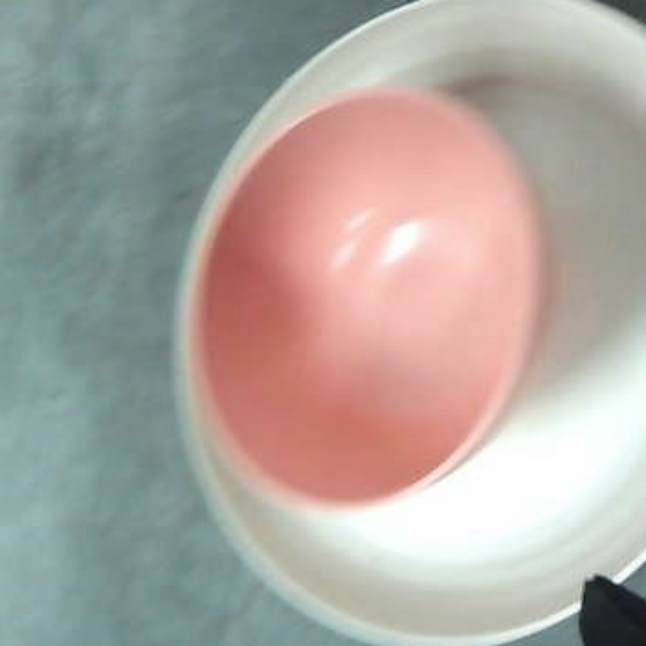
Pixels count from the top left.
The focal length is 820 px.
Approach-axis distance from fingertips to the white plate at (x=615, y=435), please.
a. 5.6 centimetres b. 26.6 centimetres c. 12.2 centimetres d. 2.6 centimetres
c
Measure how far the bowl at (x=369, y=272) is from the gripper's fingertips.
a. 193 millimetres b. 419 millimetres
a
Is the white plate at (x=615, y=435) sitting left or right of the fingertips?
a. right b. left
a
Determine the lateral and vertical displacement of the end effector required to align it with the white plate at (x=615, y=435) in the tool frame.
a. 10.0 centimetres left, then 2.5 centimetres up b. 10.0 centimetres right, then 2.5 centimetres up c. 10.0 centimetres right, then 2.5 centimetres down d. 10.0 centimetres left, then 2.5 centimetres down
c
